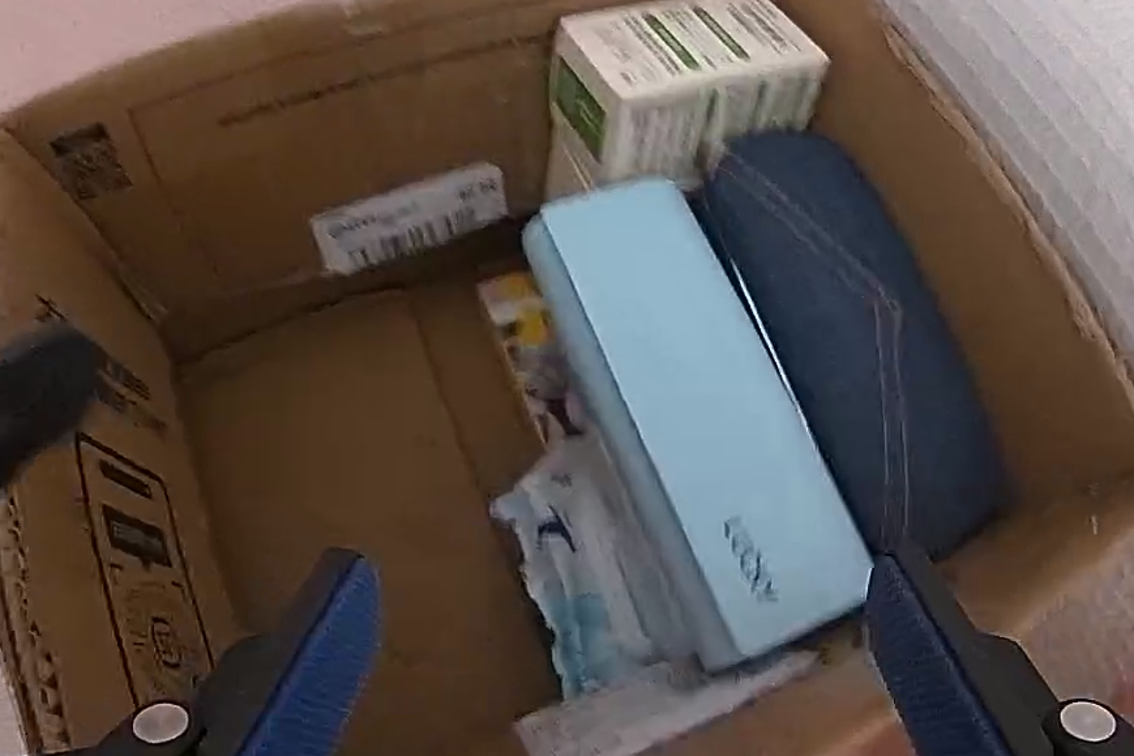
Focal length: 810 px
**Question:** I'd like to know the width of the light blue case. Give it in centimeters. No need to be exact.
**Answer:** 6

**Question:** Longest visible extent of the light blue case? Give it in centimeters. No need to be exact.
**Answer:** 15

